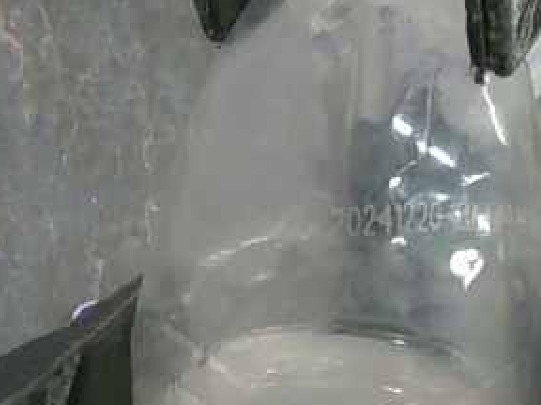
(1) dist the point at <334, 181> to the point at <4, 251> in mm? Return JSON.
Solution: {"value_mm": 488}
(2) dist the point at <317, 122> to the point at <61, 42> in mm? Return JSON.
Solution: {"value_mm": 607}
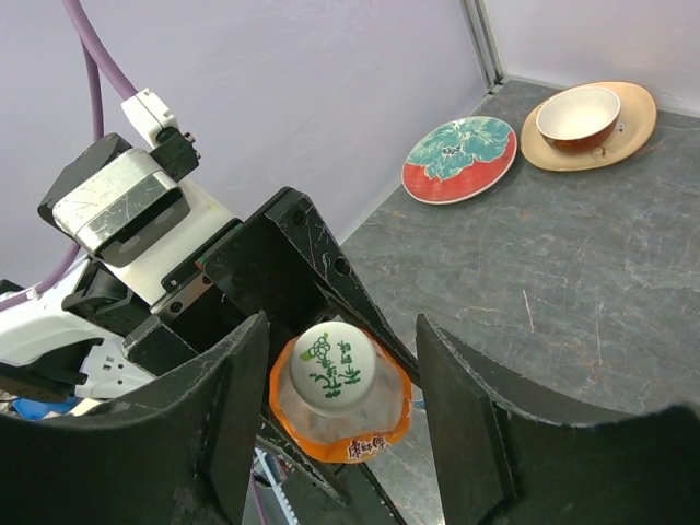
(3) dist the point at <397, 19> to the point at <643, 43> in mm? Return JSON.
Solution: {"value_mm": 396}
(4) dist the point at <225, 327> to the point at <371, 243> in mm? Return JSON.
Solution: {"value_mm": 600}
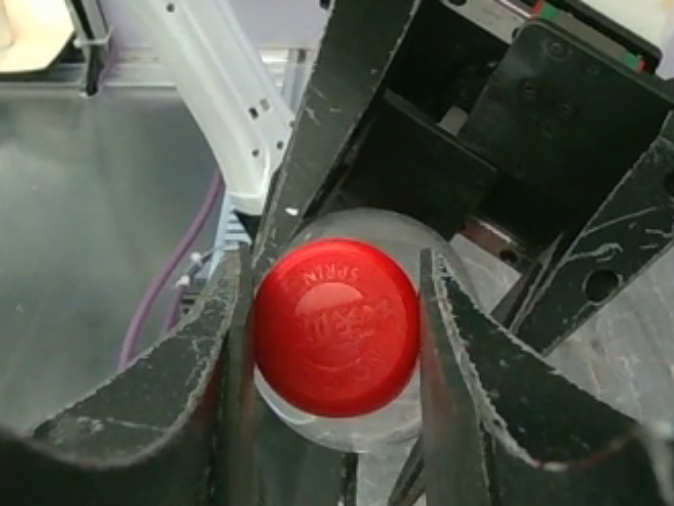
(5) dist the point at <445, 11> to the point at <199, 17> in mm? Return JSON.
Solution: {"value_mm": 324}
(6) dist the point at <283, 72> to the point at <650, 160> in mm? Return JSON.
Solution: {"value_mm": 700}
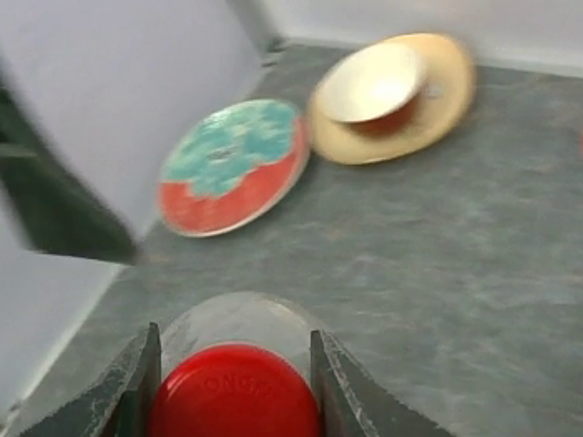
(7) dist the point at <15, 152> to the point at <44, 65> in mm? Return JSON.
Solution: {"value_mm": 602}
(8) dist the point at <271, 30> to the point at <386, 65> in mm? Return JSON.
Solution: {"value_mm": 298}
